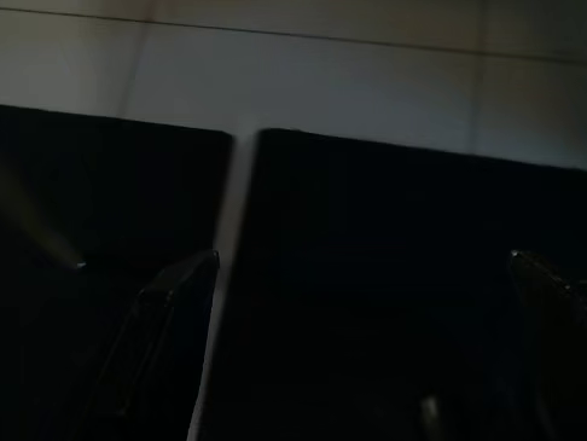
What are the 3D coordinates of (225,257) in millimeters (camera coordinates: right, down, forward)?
(-86, 47, 627)

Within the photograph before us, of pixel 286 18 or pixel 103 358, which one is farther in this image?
pixel 286 18

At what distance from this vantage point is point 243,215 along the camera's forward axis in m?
0.637

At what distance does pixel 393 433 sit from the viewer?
0.565 metres

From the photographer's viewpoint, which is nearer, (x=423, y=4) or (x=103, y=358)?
(x=103, y=358)

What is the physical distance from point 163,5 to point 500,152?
540 millimetres

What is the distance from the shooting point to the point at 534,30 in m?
0.691

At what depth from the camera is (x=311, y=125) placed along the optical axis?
0.666m

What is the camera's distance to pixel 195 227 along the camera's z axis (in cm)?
64.0

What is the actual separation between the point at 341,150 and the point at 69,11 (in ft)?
1.548

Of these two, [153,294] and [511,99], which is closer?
[153,294]

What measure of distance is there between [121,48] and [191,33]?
0.345 ft

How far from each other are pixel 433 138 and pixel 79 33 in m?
0.544

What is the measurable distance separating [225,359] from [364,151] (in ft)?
1.048

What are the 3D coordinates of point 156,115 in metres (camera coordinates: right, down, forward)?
(-0.190, -0.147, 0.690)

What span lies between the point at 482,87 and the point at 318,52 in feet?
0.791

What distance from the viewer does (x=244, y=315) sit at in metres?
0.611

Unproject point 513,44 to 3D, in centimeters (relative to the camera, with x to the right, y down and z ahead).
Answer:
(32.4, -26.0, 68.6)

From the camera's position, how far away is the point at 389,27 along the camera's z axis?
0.703 m

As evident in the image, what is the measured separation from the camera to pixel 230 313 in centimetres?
61.4

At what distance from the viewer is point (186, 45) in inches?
28.25
